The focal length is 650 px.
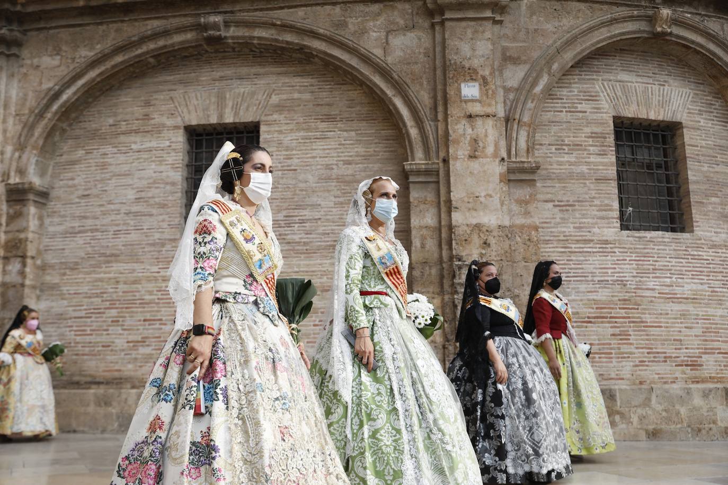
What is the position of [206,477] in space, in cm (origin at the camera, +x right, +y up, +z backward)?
(-60, -90, -246)

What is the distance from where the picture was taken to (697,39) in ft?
29.8

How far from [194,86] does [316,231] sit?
2830 millimetres

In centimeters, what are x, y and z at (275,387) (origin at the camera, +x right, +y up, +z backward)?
(-37, -60, -270)

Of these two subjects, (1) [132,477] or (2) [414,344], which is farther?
(2) [414,344]

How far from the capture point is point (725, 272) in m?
8.81

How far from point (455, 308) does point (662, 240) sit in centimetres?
309

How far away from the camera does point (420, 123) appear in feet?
27.9

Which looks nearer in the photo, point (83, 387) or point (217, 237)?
point (217, 237)

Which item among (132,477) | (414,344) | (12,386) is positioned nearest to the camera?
(132,477)

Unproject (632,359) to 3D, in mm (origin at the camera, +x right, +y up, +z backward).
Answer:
(3434, -1495, -8281)

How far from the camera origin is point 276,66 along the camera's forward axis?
9.24m

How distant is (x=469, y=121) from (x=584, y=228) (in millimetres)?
2098

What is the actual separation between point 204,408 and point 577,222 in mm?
7017

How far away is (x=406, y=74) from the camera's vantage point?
866 cm

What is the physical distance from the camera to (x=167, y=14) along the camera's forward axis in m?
9.19

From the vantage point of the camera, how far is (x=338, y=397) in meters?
3.60

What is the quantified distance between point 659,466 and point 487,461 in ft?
6.55

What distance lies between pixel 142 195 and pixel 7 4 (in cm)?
340

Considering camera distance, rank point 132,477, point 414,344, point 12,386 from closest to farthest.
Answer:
1. point 132,477
2. point 414,344
3. point 12,386

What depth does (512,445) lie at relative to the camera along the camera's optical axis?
182 inches

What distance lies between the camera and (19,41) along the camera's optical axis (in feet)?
30.8
